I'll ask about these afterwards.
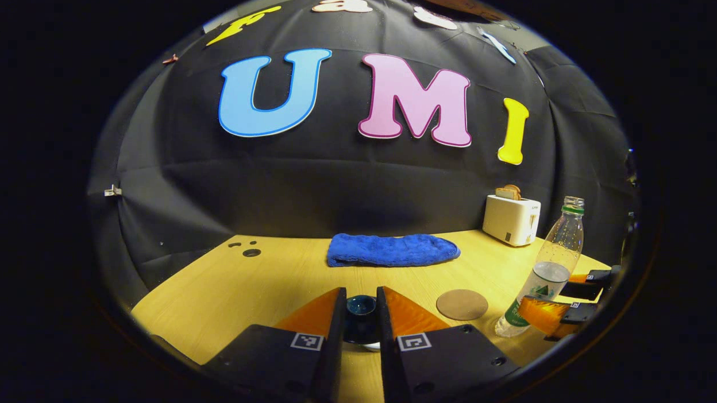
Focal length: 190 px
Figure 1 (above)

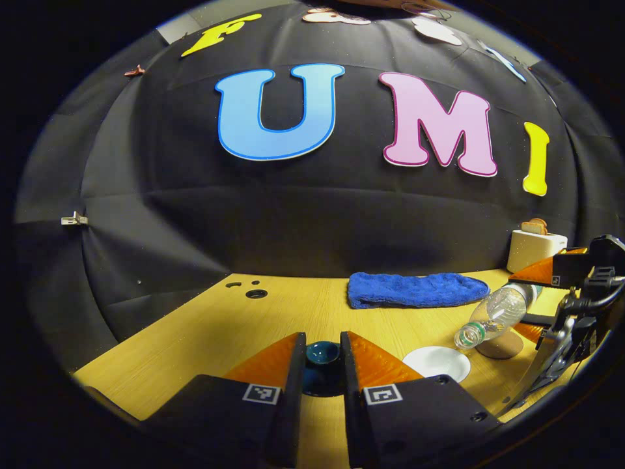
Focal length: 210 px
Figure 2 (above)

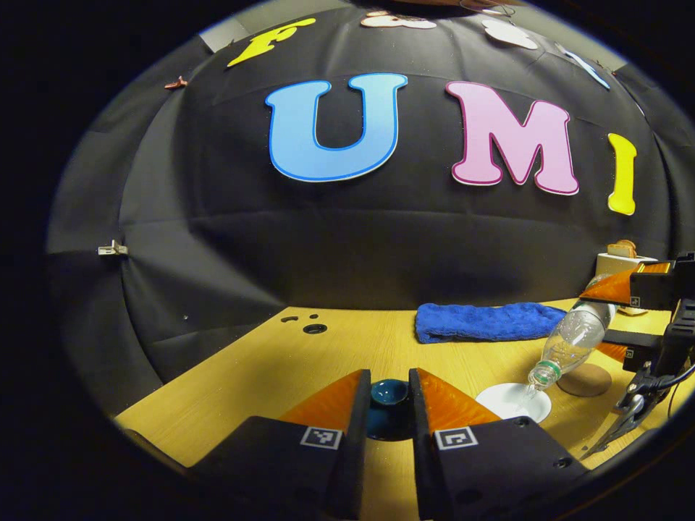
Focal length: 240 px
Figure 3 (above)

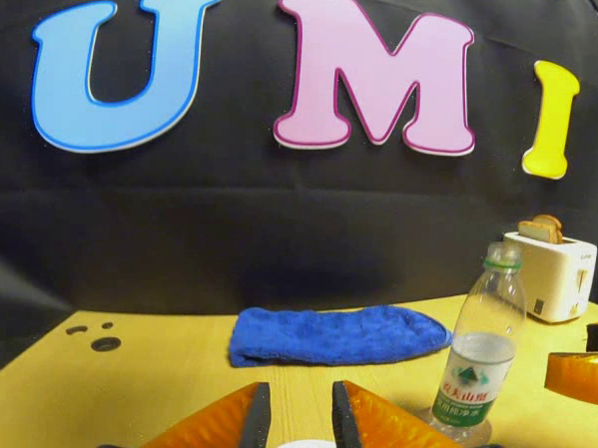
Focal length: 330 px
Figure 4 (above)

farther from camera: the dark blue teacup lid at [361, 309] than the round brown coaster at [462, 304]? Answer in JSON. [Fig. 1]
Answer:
{"result": false}
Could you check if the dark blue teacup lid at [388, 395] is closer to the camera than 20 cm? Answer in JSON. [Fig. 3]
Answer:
{"result": true}
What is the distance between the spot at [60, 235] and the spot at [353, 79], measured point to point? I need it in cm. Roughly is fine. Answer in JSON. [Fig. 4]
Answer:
{"result_cm": 55}
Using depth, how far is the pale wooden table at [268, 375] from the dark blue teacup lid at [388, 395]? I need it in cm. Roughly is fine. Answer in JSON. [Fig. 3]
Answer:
{"result_cm": 25}
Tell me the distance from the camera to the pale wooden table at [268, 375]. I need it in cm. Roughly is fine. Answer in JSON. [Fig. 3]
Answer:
{"result_cm": 29}
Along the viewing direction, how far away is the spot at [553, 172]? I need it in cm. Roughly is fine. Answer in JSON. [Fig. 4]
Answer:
{"result_cm": 49}
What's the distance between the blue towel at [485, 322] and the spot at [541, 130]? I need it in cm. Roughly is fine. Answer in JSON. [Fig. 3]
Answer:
{"result_cm": 51}
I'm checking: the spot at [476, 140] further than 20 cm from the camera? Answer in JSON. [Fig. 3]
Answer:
{"result": true}
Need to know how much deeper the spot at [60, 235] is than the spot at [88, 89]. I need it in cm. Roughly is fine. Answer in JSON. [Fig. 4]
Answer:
{"result_cm": 9}
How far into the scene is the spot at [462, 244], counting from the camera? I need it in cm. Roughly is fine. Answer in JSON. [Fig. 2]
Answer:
{"result_cm": 45}
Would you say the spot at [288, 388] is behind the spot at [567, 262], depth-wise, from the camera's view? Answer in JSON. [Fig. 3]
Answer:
{"result": false}
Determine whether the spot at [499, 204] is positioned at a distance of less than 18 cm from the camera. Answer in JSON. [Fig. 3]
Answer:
{"result": false}
